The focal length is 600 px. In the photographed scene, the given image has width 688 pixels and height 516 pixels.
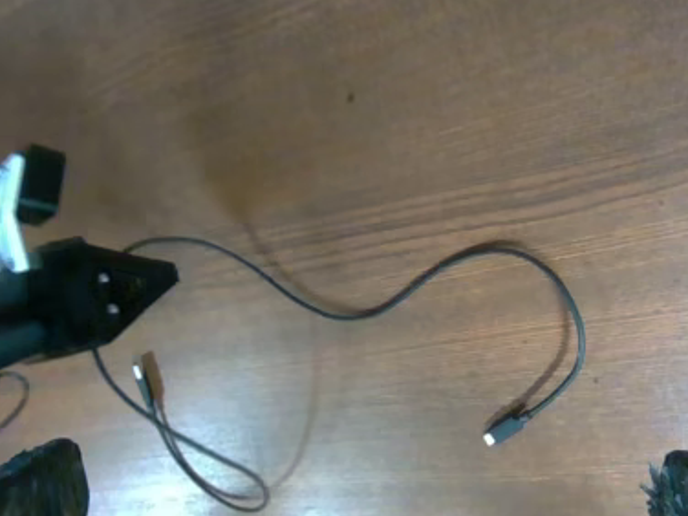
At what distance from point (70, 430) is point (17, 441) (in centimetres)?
8.1

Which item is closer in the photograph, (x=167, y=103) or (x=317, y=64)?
(x=317, y=64)

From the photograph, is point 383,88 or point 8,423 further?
point 8,423

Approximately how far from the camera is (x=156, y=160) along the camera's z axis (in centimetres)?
48.2

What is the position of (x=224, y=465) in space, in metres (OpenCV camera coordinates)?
(-0.103, 0.180, 0.519)

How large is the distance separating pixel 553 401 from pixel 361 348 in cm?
14.0

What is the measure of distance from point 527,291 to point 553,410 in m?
0.084

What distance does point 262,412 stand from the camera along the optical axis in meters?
0.491

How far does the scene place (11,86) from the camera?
529 millimetres

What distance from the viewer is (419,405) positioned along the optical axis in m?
0.431

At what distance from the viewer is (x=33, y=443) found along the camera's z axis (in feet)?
2.023

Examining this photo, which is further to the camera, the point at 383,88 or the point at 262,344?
the point at 262,344

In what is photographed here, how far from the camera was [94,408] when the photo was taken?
1.870ft

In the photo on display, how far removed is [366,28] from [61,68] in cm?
27.2

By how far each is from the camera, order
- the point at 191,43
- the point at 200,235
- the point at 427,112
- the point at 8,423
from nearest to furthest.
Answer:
the point at 427,112
the point at 191,43
the point at 200,235
the point at 8,423

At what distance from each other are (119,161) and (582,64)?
0.361m

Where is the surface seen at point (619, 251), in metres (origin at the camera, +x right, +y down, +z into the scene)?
(0.169, -0.004, 0.355)

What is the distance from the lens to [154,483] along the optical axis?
1.832 ft

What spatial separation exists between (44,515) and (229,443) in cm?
44.7

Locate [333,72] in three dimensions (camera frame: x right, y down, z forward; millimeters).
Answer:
(-6, -127, 406)

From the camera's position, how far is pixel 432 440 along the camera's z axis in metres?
0.433

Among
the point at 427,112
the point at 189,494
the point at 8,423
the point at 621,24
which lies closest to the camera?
the point at 621,24

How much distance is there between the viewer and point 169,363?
1.707 feet
